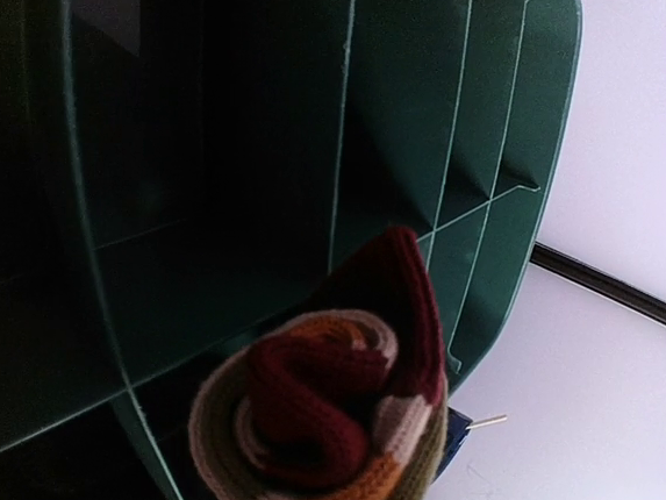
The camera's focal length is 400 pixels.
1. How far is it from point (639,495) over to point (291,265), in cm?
approx 75cm
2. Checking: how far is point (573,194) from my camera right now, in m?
0.56m, roughly.
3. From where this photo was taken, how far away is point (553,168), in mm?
Roughly 215mm.
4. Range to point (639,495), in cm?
Point (639,495) sits about 45cm away.
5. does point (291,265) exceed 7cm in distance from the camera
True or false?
True.
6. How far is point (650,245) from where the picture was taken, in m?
I'd say 0.50m.
